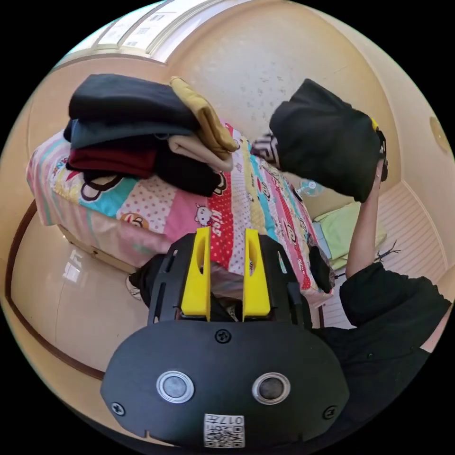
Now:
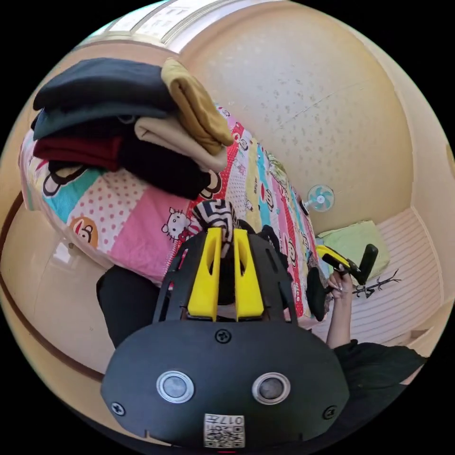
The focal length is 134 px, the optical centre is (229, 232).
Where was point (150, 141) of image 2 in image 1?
[181, 154]
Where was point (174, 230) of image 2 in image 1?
[203, 219]
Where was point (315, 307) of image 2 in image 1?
[321, 281]
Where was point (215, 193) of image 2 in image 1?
[224, 189]
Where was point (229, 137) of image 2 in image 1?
[233, 145]
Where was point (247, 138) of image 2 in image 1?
[237, 137]
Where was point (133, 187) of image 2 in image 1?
[166, 190]
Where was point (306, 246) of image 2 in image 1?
[304, 229]
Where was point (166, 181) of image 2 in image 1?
[190, 183]
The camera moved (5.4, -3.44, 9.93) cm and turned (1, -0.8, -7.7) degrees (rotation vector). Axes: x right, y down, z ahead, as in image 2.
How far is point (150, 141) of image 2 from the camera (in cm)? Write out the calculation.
Match in image 1: (181, 154)
Lens distortion: too large to triangulate
Depth ~ 18.9 cm
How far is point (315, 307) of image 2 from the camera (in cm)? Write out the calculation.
Match in image 1: (321, 281)
Lens distortion: too large to triangulate
Depth ~ 66.2 cm
